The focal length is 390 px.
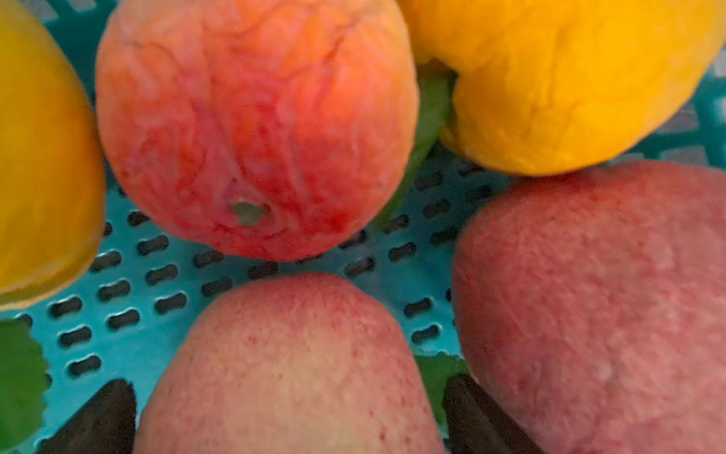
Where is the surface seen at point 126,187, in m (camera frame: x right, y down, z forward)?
(-0.048, -0.007, 0.072)

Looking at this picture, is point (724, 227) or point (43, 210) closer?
point (43, 210)

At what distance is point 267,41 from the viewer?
0.193 feet

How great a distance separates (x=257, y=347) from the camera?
0.08m

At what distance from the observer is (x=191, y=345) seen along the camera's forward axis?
3.19 inches

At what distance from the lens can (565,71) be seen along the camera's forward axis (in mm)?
82

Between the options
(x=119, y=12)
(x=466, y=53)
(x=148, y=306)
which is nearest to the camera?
(x=119, y=12)

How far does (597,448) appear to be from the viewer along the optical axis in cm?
9.3

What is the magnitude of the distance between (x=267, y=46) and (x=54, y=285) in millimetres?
70

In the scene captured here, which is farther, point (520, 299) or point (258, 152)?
point (520, 299)

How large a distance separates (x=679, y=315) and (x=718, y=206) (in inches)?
0.88

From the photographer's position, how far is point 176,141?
64 millimetres

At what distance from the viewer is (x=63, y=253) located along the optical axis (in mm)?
74

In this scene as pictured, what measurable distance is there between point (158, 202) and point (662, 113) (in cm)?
10.1

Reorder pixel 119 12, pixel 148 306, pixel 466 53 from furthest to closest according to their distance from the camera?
1. pixel 148 306
2. pixel 466 53
3. pixel 119 12

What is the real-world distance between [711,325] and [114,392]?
0.378 feet

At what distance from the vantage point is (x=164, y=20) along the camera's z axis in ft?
0.19

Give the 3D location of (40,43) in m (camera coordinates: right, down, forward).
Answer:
(-0.063, -0.033, 0.064)

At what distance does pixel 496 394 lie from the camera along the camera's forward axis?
105 mm

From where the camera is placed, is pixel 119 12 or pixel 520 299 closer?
pixel 119 12

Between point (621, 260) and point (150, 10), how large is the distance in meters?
0.10

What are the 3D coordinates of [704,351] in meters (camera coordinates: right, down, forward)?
(0.058, 0.020, 0.084)
